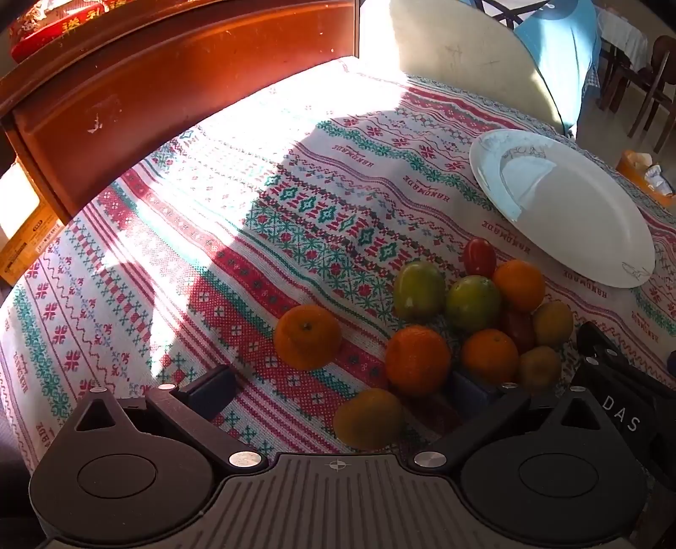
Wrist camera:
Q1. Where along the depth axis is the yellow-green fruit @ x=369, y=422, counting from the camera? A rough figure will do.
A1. Approximately 12 cm.

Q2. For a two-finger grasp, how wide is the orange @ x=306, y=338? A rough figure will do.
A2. Approximately 3 cm.

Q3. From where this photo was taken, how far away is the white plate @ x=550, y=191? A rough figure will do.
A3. Approximately 23 cm.

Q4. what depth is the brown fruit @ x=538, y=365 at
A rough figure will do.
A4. Approximately 13 cm.

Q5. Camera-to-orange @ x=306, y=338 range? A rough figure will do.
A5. Approximately 14 cm.

